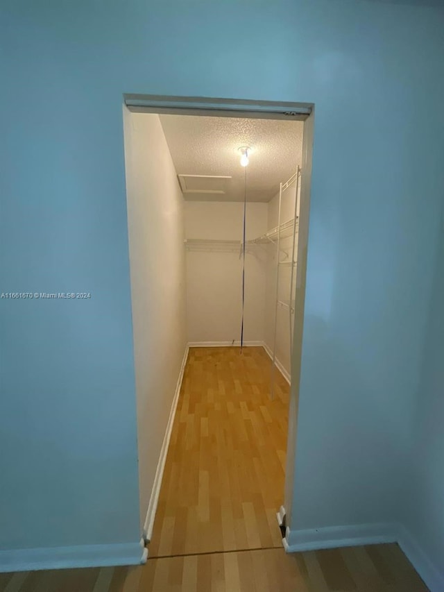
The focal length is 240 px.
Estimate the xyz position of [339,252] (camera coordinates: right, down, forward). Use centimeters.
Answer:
(51, -19, 104)

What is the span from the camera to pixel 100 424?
107 centimetres

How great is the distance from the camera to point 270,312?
13.1 ft

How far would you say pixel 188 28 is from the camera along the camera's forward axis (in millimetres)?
883

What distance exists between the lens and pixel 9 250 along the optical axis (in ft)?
3.08

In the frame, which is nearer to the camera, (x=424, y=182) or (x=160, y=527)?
(x=424, y=182)

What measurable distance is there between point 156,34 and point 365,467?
2075mm

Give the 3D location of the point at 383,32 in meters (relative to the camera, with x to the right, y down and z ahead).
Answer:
(0.63, -1.02, 0.94)

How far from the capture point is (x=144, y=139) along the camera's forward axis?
1.28 m

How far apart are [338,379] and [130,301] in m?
1.01

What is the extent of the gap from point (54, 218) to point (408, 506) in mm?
2135

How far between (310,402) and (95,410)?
974 mm

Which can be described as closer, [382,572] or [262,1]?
[262,1]

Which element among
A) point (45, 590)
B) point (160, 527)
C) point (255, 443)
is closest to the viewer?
point (45, 590)

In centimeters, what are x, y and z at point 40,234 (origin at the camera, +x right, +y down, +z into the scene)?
(-71, -24, 94)

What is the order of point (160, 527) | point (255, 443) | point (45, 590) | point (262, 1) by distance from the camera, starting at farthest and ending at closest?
1. point (255, 443)
2. point (160, 527)
3. point (45, 590)
4. point (262, 1)

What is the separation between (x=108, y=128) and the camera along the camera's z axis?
91 cm

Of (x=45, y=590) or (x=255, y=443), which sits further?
(x=255, y=443)

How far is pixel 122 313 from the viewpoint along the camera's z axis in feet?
3.31

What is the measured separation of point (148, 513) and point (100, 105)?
6.33 feet

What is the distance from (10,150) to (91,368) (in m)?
0.89

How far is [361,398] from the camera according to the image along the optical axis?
1149mm

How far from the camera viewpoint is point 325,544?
1.24 metres
